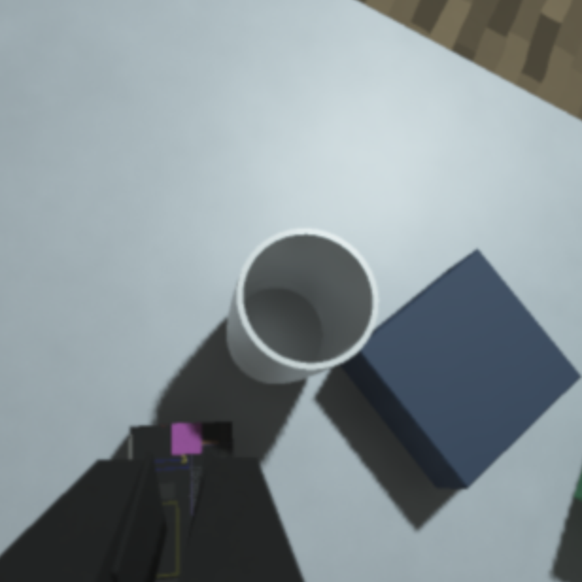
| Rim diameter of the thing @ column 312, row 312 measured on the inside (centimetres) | 4.7 |
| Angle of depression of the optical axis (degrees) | 72 |
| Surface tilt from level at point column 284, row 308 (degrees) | 0 |
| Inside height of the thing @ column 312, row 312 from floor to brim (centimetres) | 6.5 |
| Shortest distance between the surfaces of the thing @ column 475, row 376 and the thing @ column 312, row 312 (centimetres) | 0.5 |
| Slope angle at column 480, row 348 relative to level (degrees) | 0 |
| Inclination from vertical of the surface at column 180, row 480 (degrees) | 90 |
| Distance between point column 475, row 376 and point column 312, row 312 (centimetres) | 7.6 |
